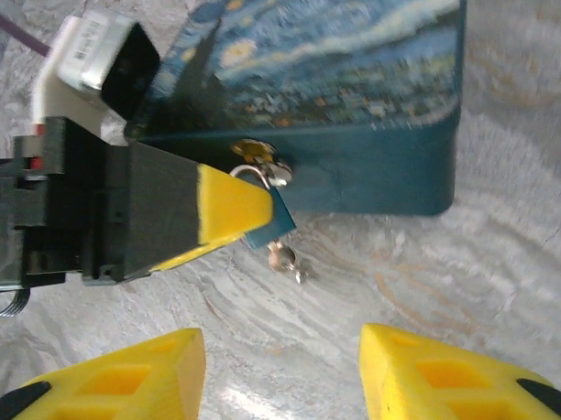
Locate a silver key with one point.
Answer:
(285,255)

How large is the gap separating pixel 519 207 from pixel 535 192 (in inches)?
0.46

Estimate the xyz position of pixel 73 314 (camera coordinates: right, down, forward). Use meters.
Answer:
(-0.201, 0.102, 0.344)

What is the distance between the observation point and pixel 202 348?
0.304ft

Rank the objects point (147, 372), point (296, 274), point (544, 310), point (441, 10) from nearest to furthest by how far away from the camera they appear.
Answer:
1. point (147, 372)
2. point (441, 10)
3. point (544, 310)
4. point (296, 274)

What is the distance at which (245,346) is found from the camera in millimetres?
258

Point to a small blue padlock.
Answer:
(277, 225)

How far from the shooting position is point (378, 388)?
0.263 ft

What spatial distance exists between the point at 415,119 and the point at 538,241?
12.3 centimetres

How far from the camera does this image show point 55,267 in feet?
0.470

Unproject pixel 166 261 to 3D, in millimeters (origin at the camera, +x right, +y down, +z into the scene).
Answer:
(-48, 21, 149)

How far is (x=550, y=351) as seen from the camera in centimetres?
18.2

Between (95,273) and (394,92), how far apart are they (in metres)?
0.145

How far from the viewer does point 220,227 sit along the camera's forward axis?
0.505ft

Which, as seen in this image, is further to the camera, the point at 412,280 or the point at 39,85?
the point at 412,280

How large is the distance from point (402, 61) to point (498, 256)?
0.417 ft

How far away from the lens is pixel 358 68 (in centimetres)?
15.2

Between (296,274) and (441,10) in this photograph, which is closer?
(441,10)

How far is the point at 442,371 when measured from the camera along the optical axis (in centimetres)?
7.3

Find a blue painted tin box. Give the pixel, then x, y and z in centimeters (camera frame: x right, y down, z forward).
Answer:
(350,99), at (2.8, -4.5, 14.5)
